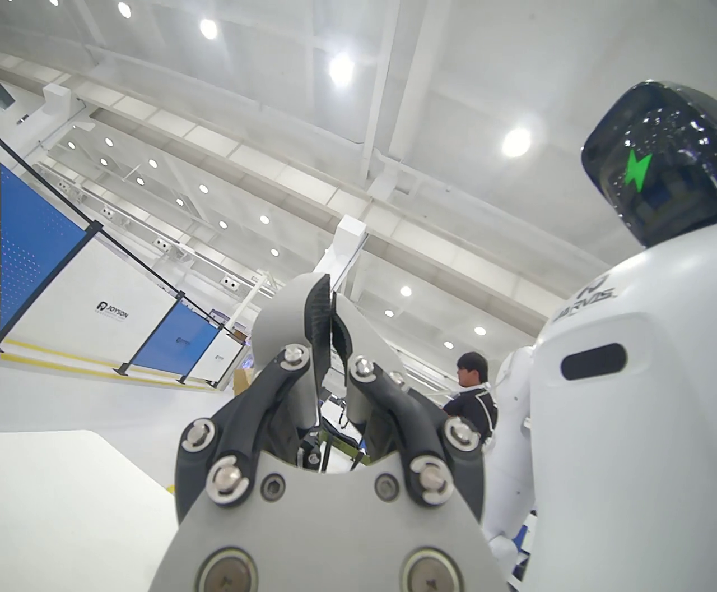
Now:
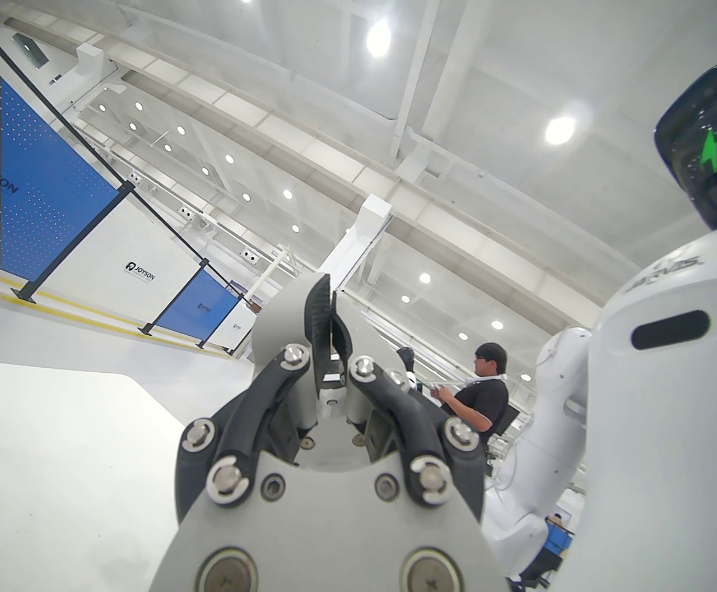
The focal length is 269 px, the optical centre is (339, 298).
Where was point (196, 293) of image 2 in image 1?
[173, 327]
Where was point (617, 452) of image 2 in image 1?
[556, 490]
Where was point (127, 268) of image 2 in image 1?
[99, 308]
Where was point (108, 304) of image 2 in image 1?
[82, 345]
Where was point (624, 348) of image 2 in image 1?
[556, 379]
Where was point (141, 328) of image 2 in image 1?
[116, 369]
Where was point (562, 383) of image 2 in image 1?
[517, 404]
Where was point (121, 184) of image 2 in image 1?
[88, 224]
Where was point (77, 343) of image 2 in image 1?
[49, 390]
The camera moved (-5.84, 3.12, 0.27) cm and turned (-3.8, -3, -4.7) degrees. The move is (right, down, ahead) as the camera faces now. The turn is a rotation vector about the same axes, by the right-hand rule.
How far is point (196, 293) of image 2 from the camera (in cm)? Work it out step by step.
In image 1: (173, 327)
Lens distortion: small
Without the rotation = (173, 327) rotated by (3.8, 3, 4.7) degrees = (191, 296)
Shift in x = 191 - 196 = -5 px, too small to triangulate
Estimated depth ≈ 357.2 cm
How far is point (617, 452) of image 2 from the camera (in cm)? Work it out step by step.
In image 1: (556, 490)
Lens distortion: too large to triangulate
Estimated depth ≈ 21.3 cm
